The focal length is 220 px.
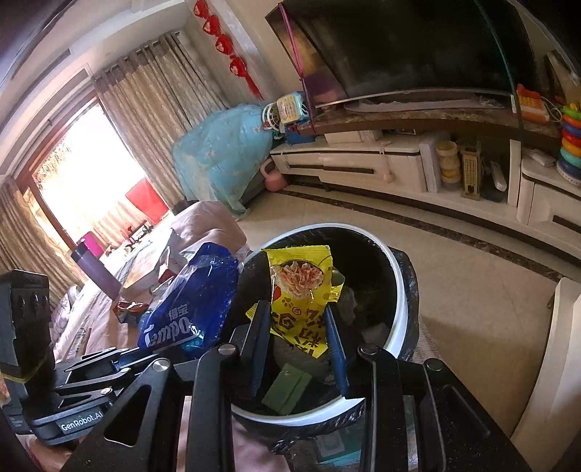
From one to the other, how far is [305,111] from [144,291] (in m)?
1.30

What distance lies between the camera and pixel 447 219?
775 mm

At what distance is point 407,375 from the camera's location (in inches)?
2.57

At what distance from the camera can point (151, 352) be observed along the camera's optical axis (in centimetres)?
13.0

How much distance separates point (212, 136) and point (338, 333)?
6.324ft

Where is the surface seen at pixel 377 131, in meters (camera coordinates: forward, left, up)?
(0.865, -0.369, 0.530)

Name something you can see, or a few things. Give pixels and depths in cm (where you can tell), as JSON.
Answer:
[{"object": "green card", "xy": [287, 389]}, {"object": "yellow snack packet", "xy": [301, 287], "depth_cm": 12.3}]

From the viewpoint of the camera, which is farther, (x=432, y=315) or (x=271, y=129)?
(x=271, y=129)

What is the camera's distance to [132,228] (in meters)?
2.90

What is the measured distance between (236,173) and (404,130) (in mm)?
1149

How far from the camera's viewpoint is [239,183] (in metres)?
1.55

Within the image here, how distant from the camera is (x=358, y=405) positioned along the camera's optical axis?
0.404 ft

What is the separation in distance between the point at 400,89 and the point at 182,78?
220.3 cm

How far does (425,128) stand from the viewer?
2.040ft

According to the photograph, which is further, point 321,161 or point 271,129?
point 271,129

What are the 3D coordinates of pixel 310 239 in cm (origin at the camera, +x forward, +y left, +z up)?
(25.6, -1.8, 1.2)

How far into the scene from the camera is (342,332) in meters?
0.09

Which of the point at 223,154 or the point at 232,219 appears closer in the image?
the point at 232,219
